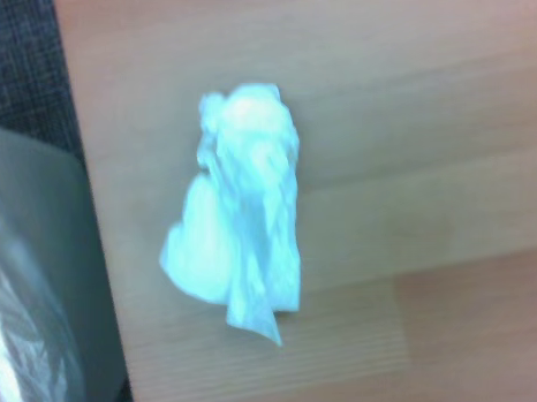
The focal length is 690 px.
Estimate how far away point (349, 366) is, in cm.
32.7
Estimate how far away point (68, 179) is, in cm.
72.4
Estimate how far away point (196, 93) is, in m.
0.326
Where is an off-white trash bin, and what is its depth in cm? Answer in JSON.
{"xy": [47, 281], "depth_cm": 46.8}
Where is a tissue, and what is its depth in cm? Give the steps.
Pixel: (237, 209)
Endpoints: (230, 93), (230, 325)
Size in the image = 325 - 93 = 232 px
True size ~ 10.2 cm
Depth = focal length * true size / size in the image = 690 * 10.2 / 232 = 30.3 cm
